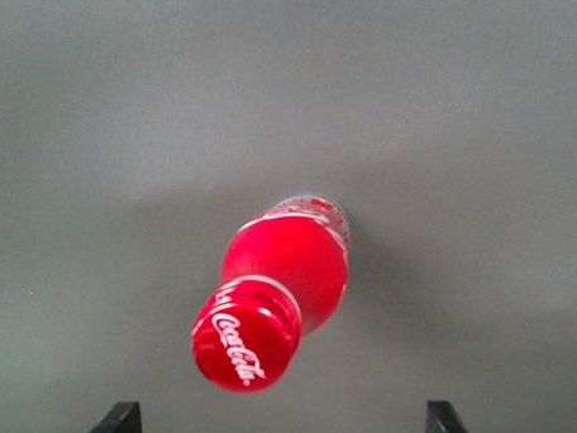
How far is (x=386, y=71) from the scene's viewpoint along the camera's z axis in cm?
29.1

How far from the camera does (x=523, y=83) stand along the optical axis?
0.930ft

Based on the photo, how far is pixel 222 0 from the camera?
0.296 metres

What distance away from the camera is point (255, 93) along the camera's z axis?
11.84 inches

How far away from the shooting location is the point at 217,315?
4.94 inches

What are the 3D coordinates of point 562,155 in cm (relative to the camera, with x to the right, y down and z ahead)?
(16.6, -3.7, 28.6)

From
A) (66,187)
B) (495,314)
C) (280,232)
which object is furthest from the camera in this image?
(66,187)

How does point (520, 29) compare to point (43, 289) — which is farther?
point (43, 289)

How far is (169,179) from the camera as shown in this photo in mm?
313

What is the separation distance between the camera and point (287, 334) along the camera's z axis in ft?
0.410

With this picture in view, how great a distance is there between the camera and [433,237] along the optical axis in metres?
0.299

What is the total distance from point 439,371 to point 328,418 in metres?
0.082

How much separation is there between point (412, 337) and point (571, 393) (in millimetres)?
112

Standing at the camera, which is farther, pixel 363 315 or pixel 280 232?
pixel 363 315

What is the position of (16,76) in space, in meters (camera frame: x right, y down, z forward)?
(-0.172, -0.088, 0.316)

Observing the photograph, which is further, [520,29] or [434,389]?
[434,389]

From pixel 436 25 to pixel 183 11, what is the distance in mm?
151

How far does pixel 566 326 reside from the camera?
297 mm

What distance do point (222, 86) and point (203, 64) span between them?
18 mm

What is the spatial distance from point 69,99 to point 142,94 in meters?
0.048

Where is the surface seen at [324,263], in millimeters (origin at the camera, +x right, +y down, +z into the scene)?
(13, 17, 173)

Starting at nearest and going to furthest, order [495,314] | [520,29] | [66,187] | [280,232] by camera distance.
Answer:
[280,232]
[520,29]
[495,314]
[66,187]

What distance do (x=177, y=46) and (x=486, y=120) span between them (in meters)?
0.193
